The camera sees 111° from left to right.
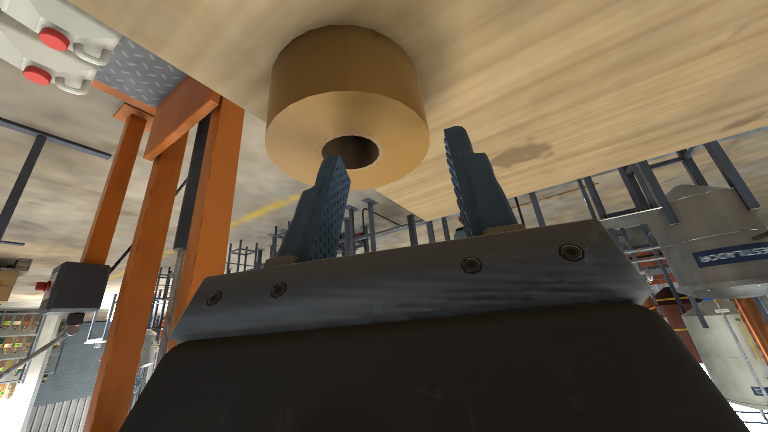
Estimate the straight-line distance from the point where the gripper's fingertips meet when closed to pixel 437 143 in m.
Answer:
0.119

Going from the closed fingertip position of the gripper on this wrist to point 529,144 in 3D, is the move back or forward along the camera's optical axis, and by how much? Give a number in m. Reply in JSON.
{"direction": "forward", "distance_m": 0.120}

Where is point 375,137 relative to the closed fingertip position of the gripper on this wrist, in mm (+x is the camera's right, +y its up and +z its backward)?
(-11, 15, -13)

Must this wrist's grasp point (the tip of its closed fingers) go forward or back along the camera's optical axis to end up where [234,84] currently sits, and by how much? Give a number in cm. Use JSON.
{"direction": "forward", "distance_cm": 2.5}

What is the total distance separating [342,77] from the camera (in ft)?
0.435

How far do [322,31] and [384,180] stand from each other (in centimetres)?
10.5

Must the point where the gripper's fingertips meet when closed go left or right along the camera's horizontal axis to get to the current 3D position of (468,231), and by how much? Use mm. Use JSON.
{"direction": "right", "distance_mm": 24}

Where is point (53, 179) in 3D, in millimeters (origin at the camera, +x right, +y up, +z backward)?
(-2101, 232, -1710)

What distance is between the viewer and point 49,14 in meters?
0.625

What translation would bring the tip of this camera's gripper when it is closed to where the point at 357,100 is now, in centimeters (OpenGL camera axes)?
(-1.9, 2.5, 1.5)

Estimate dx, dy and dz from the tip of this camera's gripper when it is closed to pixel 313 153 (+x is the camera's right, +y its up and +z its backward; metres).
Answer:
(-0.051, 0.007, -0.022)

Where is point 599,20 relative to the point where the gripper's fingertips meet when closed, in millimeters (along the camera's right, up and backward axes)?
(121, 82, -7)

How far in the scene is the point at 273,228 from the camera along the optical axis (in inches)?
112.62

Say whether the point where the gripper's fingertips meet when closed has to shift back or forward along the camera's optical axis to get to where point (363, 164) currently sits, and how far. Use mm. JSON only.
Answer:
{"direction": "forward", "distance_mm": 44}

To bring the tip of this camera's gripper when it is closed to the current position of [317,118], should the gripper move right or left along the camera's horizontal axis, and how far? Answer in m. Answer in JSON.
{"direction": "left", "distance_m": 0.041}

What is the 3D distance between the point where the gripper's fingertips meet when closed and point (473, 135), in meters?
0.132

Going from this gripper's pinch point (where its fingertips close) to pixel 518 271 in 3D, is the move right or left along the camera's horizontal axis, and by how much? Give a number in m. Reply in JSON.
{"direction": "right", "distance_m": 0.024}

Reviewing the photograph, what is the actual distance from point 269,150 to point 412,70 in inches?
3.98

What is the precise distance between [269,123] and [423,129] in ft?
0.286

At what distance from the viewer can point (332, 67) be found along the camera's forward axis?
13.5cm
